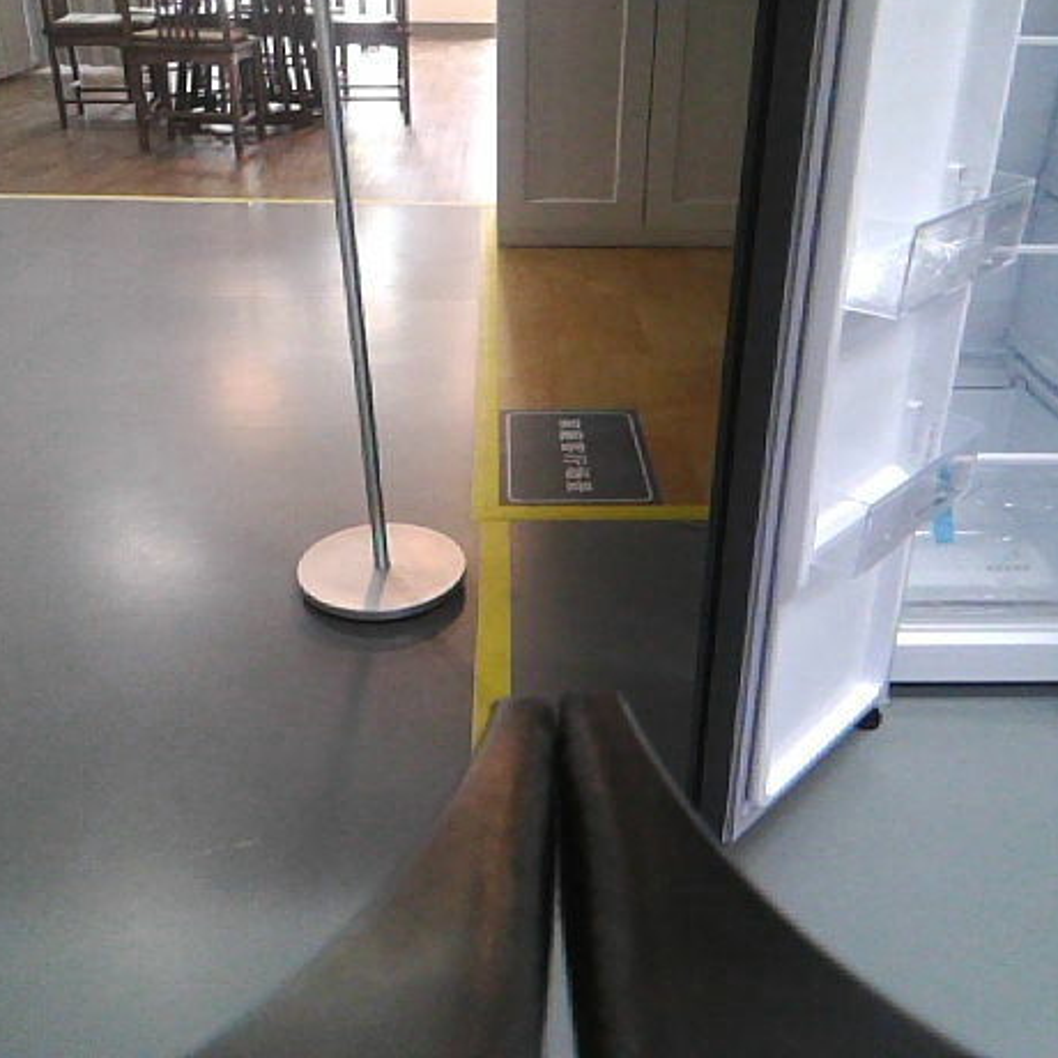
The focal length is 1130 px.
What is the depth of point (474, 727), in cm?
153.5
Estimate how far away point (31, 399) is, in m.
2.562
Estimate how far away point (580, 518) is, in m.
2.073
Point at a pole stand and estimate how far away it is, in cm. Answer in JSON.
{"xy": [341, 580], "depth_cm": 181.2}
